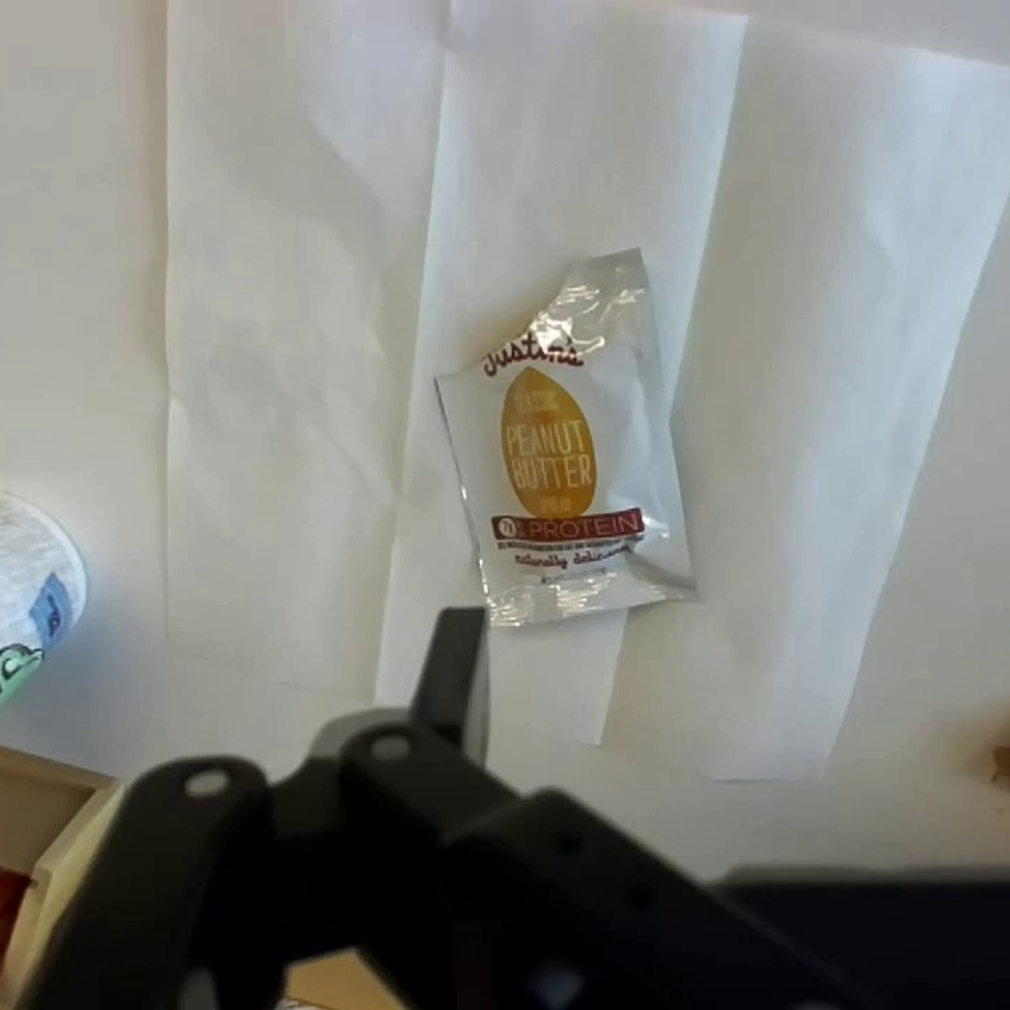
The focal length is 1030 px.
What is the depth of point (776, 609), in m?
0.334
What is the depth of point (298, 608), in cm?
35.9
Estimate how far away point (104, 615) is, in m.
0.372
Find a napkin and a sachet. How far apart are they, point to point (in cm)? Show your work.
Napkin: pixel (822, 352), depth ≈ 30.1 cm
Sachet: pixel (571, 563), depth ≈ 32.7 cm
Difference in the image plane ≈ 9.7 cm
Depth difference = 32.7 - 30.1 = 2.6 cm
Straight-line distance = √(difference in the image plane² + depth difference²) = √(9.7² + 2.6²) = 10.0 cm
